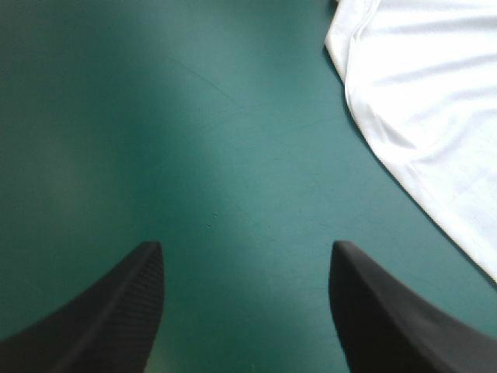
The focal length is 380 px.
Does the T-shirt @ (427,102) sit on the left-hand side of the gripper in this picture? (Y/N)
N.
if the hand moves 60 centimetres straight ahead, does it still fall short of the T-shirt @ (427,102)
(Y/N)
N.
